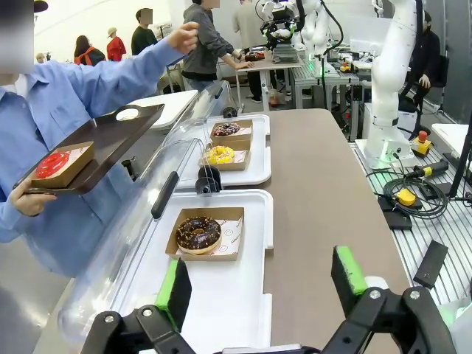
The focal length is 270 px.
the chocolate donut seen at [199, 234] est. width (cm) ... 8.7
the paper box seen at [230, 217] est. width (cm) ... 14.6
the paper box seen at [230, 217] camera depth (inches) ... 22.5
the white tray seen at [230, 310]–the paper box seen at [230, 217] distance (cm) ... 21.6
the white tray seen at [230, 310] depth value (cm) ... 39.8
